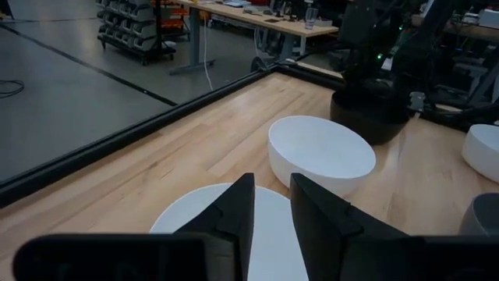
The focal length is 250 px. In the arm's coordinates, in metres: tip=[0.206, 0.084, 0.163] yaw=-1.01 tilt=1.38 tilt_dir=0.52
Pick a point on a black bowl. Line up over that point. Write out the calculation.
Black bowl: at (382, 125)
Where the gripper would land: below the picture
Error right in the picture ≈ 0.254 m
Error up in the picture ≈ 0.335 m
Picture right, in the arm's axes = (cos(yaw), sin(yaw)) = (cos(-1.01), sin(-1.01)) = (0.532, -0.847)
Picture up, in the arm's axes = (-sin(yaw), cos(yaw)) = (0.847, 0.532)
Move = error right × picture right + error up × picture up = 0.254 × (0.532, -0.847) + 0.335 × (0.847, 0.532) = (0.419, -0.037) m
Target = tip + move = (0.206, 0.084) + (0.419, -0.037) = (0.625, 0.047) m
Length of the move = √(0.419² + (-0.037)²) = 0.421 m
Lined up already (within 0.02 m)? 0.421 ≥ 0.02, so no
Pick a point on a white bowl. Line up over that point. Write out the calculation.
White bowl: at (317, 149)
Where the gripper would land: below the picture
Error right in the picture ≈ 0.124 m
Error up in the picture ≈ 0.273 m
Picture right, in the arm's axes = (cos(yaw), sin(yaw)) = (cos(-1.01), sin(-1.01)) = (0.532, -0.847)
Picture up, in the arm's axes = (-sin(yaw), cos(yaw)) = (0.847, 0.532)
Move = error right × picture right + error up × picture up = 0.124 × (0.532, -0.847) + 0.273 × (0.847, 0.532) = (0.297, 0.040) m
Target = tip + move = (0.206, 0.084) + (0.297, 0.040) = (0.503, 0.124) m
Length of the move = √(0.297² + 0.040²) = 0.300 m
Lined up already (within 0.02 m)? 0.300 ≥ 0.02, so no
